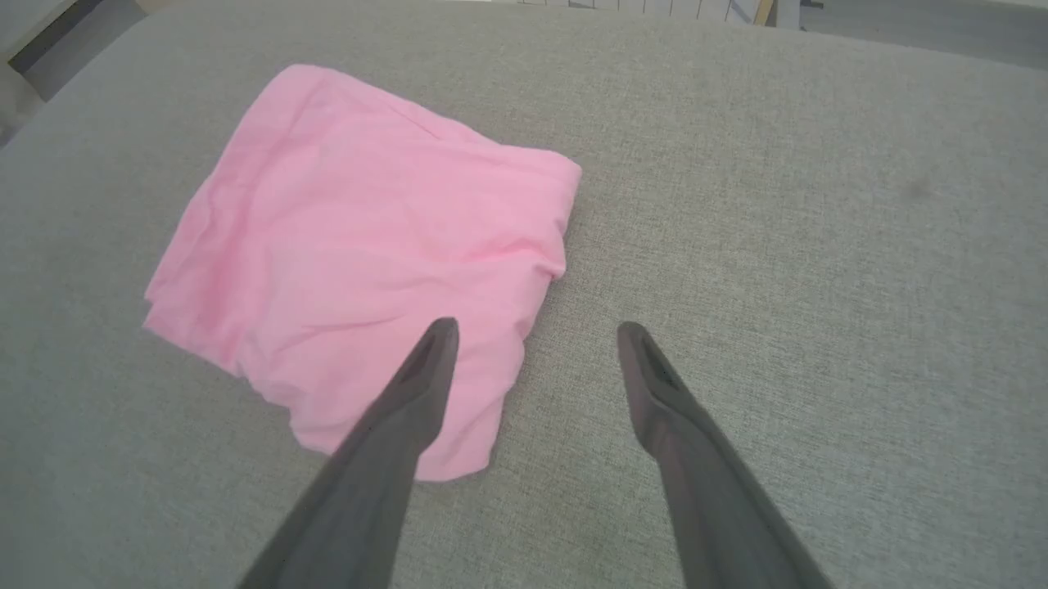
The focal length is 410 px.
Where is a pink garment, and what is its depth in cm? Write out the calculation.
Location: (372, 223)
Edges: (294, 433), (423, 109)
Size in pixels = √((423 − 294)² + (433 − 109)²) = 349 px
Real size ≈ 15.7 cm
Distance from the camera = focal length × real size ÷ size in pixels = 410 × 15.7 ÷ 349 = 18.4 cm
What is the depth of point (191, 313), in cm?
17.4
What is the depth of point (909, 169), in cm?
21.3
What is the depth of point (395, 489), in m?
0.069
